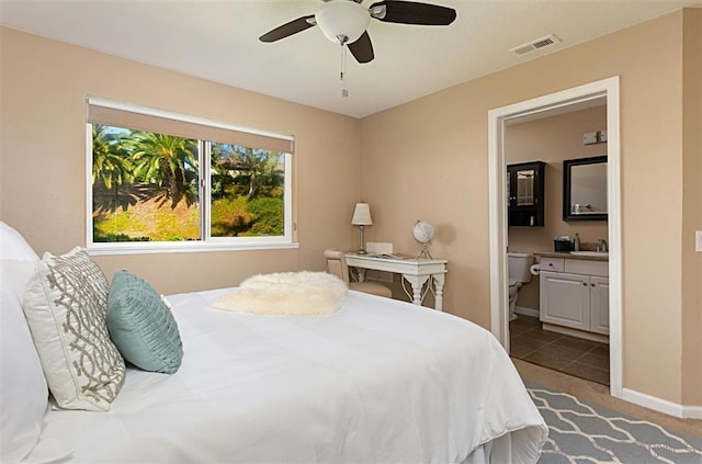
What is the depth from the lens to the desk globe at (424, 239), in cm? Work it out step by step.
Edges: (424, 221), (420, 258)
Actual span across the line of sight: about 35.4 cm
Apparent span = sqrt((424 - 420)^2 + (258 - 221)^2) = 37 px
Focal length: about 360 px
Depth = focal length * actual span / apparent span = 360 * 35.4 / 37 = 344.4 cm
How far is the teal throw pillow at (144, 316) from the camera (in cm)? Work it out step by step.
Edges: (123, 270), (157, 372)
Actual span across the line of sight: about 32.5 cm
Apparent span = sqrt((157 - 123)^2 + (372 - 270)^2) = 108 px
Depth = focal length * actual span / apparent span = 360 * 32.5 / 108 = 108.3 cm
